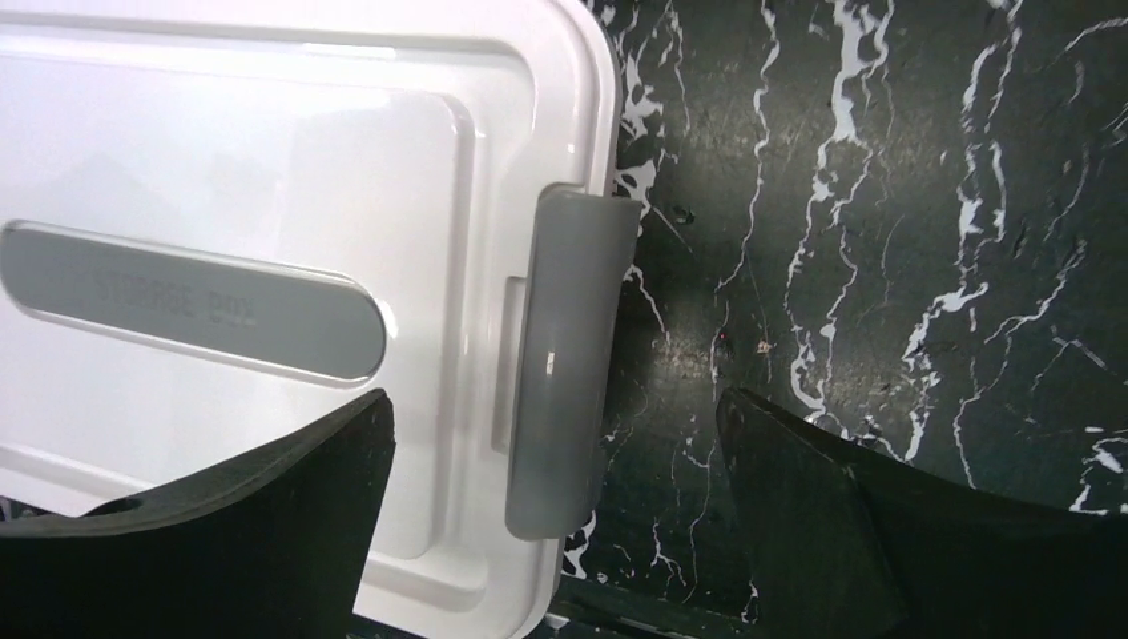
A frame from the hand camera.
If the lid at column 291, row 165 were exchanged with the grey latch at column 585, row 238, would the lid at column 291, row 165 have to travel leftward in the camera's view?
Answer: No
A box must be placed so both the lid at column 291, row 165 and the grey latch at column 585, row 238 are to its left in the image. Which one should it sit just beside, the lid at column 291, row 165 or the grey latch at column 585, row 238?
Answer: The grey latch
